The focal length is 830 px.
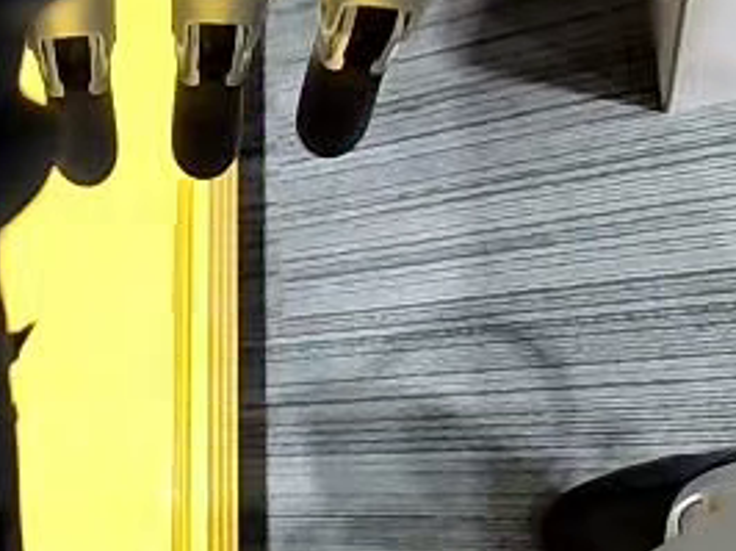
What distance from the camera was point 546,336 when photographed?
573 mm

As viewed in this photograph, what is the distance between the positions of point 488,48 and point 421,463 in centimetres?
28.5

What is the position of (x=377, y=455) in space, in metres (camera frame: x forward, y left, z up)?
(0.587, -0.005, -0.124)

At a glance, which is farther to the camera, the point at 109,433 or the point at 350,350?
the point at 350,350

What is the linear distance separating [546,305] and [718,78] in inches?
6.22

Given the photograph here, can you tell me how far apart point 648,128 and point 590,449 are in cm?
20.2

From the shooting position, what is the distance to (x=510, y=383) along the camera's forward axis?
0.574 m

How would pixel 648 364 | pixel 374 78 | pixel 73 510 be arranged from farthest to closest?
pixel 648 364, pixel 73 510, pixel 374 78

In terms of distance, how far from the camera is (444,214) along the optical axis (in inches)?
23.60

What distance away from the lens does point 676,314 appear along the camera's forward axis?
0.557 metres

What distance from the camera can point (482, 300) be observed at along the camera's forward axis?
0.586 m

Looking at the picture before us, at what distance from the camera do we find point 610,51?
0.588 meters

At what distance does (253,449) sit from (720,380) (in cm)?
29.5

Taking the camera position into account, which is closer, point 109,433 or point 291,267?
point 109,433

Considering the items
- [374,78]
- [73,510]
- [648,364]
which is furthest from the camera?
[648,364]

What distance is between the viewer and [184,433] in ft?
1.347

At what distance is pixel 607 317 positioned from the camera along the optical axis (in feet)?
1.860

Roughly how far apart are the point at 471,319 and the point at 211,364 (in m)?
0.209

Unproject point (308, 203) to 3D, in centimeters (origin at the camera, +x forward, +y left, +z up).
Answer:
(62.6, 4.5, 5.4)

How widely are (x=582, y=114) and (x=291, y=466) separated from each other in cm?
30.4

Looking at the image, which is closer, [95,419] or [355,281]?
[95,419]

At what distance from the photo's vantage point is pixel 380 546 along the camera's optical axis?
57.7cm

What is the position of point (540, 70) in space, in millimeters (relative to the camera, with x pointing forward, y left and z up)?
(597, -108, 135)
